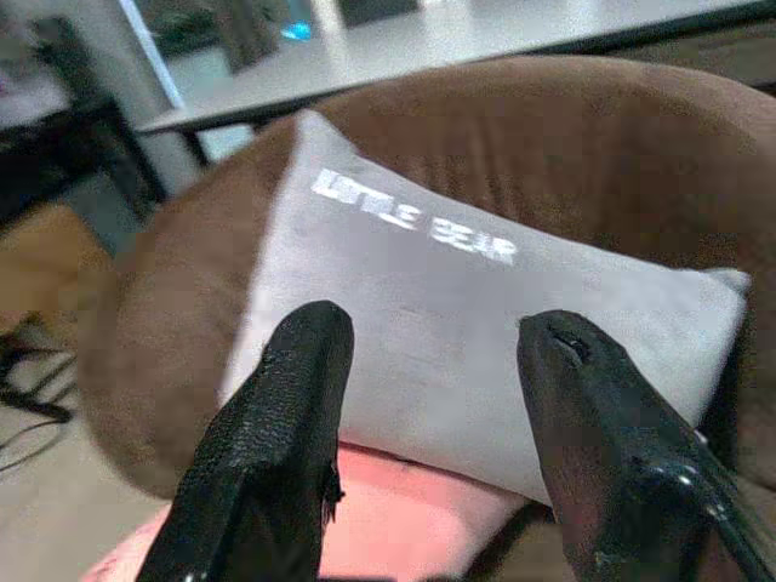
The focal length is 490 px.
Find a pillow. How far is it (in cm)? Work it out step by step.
Location: (434, 278)
Edge pixels: (437, 467), (517, 224)
Apparent size = √((517 - 437)² + (467 - 224)²) = 256 px
Physical size ≈ 21.0 cm
Distance from the camera = focal length · physical size / apparent size = 490 · 21.0 / 256 = 40.2 cm
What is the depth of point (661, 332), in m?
0.389
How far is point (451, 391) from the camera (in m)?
0.372
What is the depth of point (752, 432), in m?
0.476
